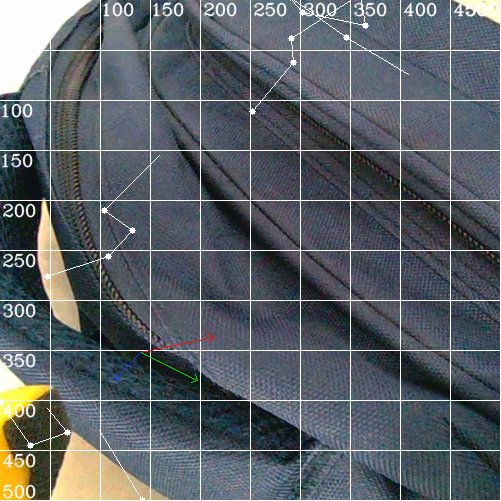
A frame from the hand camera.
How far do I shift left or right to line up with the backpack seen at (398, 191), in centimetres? right by 2.4
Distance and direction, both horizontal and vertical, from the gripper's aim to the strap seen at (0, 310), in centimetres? left by 7.1, up by 0.8
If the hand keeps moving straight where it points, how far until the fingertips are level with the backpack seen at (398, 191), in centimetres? 3.9
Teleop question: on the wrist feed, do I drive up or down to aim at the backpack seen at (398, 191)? up
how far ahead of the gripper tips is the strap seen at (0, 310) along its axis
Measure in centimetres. 2.3
